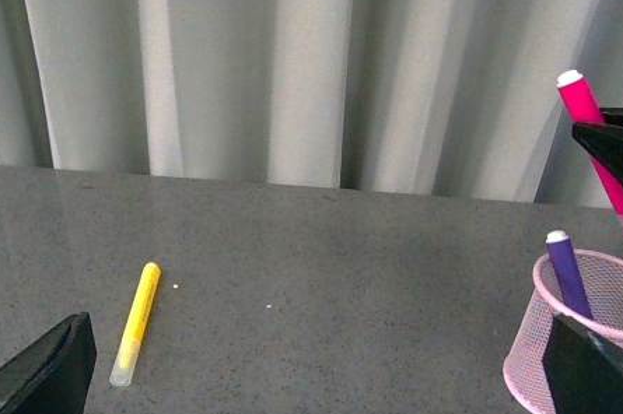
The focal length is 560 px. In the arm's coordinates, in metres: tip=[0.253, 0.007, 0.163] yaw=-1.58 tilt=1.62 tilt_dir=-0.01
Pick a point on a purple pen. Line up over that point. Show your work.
Purple pen: at (560, 249)
Going straight down, the gripper lands: below the image
Error right in the image ~ 0.196 m
Error up in the image ~ 0.244 m
Image right, in the arm's axes = (cos(yaw), sin(yaw)) = (cos(-1.58), sin(-1.58)) = (-0.009, -1.000)
Image up, in the arm's axes = (-sin(yaw), cos(yaw)) = (1.000, -0.009)
Move = error right * image right + error up * image up = 0.196 * (-0.009, -1.000) + 0.244 * (1.000, -0.009) = (0.242, -0.198) m
Goal = tip + move = (0.253, 0.007) + (0.242, -0.198) = (0.495, -0.191) m
Length of the move = sqrt(0.242**2 + (-0.198)**2) = 0.313 m
Lined up already (within 0.02 m)? 0.313 >= 0.02, so no
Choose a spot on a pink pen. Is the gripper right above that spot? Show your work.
Pink pen: at (573, 86)
Going straight down, the gripper lands: below the image
Error right in the image ~ 0.167 m
Error up in the image ~ 0.233 m
Image right, in the arm's axes = (cos(yaw), sin(yaw)) = (cos(-1.58), sin(-1.58)) = (-0.009, -1.000)
Image up, in the arm's axes = (-sin(yaw), cos(yaw)) = (1.000, -0.009)
Move = error right * image right + error up * image up = 0.167 * (-0.009, -1.000) + 0.233 * (1.000, -0.009) = (0.231, -0.169) m
Goal = tip + move = (0.253, 0.007) + (0.231, -0.169) = (0.484, -0.162) m
Length of the move = sqrt(0.231**2 + (-0.169)**2) = 0.286 m
Lined up (within 0.02 m)? 0.286 >= 0.02, so no
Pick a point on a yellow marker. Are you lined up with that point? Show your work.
Yellow marker: at (121, 375)
Going straight down, the gripper lands: below the image
Error right in the image ~ -0.105 m
Error up in the image ~ 0.226 m
Image right, in the arm's axes = (cos(yaw), sin(yaw)) = (cos(-1.58), sin(-1.58)) = (-0.009, -1.000)
Image up, in the arm's axes = (-sin(yaw), cos(yaw)) = (1.000, -0.009)
Move = error right * image right + error up * image up = -0.105 * (-0.009, -1.000) + 0.226 * (1.000, -0.009) = (0.227, 0.103) m
Goal = tip + move = (0.253, 0.007) + (0.227, 0.103) = (0.480, 0.110) m
Length of the move = sqrt(0.227**2 + 0.103**2) = 0.249 m
Lined up (within 0.02 m)? 0.249 >= 0.02, so no
